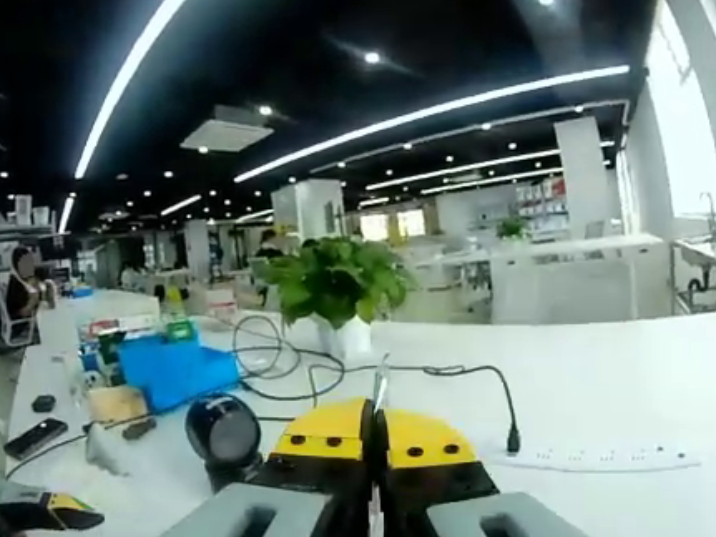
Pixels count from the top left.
Is the point at 578,20 nearer the camera than the point at 563,273 is? True or false? Answer: False
Find out if the point at 623,451 is farther than 0.7 ft from the camera
True or false? Answer: True
Is the point at 132,203 nearer than 30 ft to the camera or not? True or false? Answer: True
I want to know how far the point at 462,0 is from the camera. (Unit: feet) A rough figure will do. Number only. Answer: 7
Estimate the camera's range to the point at 178,73. (Unit: feet) A rough figure will do. Number only. Answer: 9
Camera distance of the point at 467,62? (Unit: feet) A rough figure will do. Number only. Answer: 10
